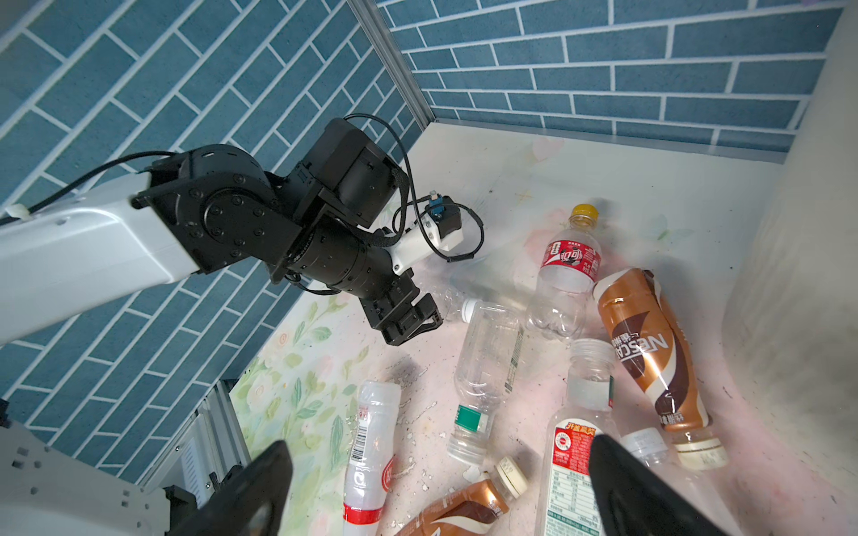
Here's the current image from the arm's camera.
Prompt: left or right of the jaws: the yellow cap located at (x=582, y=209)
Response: right

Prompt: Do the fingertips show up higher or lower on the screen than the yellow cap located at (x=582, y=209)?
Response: lower

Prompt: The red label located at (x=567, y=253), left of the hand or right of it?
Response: right

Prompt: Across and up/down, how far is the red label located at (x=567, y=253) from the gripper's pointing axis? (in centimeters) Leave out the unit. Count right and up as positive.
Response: 15.0, -3.9

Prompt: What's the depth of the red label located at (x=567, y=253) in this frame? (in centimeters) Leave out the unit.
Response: 33.7

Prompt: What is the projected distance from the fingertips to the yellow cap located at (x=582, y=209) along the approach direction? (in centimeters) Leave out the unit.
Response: 30.9

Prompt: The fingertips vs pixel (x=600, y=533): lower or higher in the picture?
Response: higher

